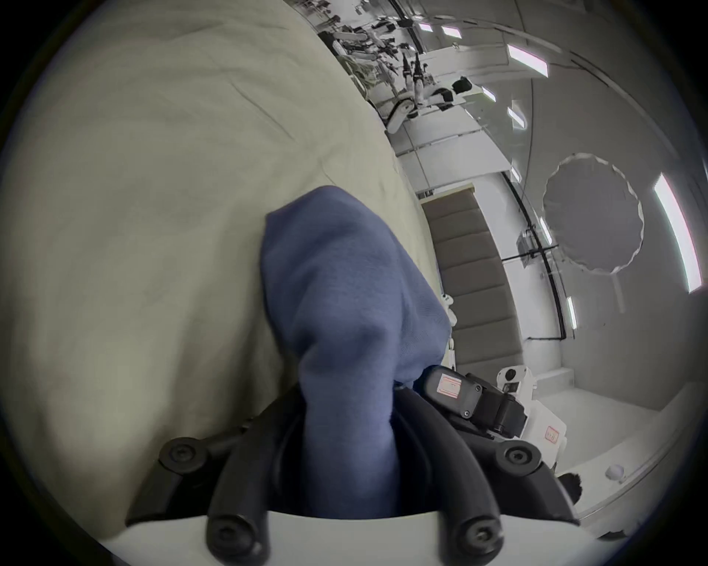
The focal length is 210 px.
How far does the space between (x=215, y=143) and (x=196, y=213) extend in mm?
41

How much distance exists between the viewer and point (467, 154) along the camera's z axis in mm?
2366

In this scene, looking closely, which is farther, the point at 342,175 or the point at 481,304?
the point at 481,304

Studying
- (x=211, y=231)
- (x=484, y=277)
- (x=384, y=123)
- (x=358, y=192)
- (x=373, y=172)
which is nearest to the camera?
(x=211, y=231)

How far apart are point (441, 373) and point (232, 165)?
0.669ft

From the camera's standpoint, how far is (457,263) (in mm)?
983

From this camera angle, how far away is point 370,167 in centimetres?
31.7

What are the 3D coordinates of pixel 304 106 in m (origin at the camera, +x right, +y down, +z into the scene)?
(-0.050, -0.179, 0.158)

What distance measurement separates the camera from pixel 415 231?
0.610m

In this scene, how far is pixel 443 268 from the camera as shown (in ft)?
3.333

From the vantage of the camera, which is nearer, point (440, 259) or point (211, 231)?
point (211, 231)

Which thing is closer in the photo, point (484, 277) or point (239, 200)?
point (239, 200)

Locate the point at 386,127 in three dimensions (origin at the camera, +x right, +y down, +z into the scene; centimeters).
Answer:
(38.5, -186.3, 204.5)

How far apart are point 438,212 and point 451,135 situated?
8.725 feet

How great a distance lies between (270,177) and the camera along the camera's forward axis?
103 millimetres

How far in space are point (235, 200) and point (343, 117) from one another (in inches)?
11.59

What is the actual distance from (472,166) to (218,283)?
10.412ft

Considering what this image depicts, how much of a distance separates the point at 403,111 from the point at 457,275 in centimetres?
212.1

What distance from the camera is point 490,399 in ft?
0.448

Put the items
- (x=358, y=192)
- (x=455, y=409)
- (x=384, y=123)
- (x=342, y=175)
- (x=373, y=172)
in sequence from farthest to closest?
(x=384, y=123)
(x=373, y=172)
(x=358, y=192)
(x=342, y=175)
(x=455, y=409)

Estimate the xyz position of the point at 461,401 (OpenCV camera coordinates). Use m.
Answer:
(0.091, 0.100, 0.143)

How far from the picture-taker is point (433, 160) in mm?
2643

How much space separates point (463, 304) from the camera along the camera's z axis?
35.81 inches
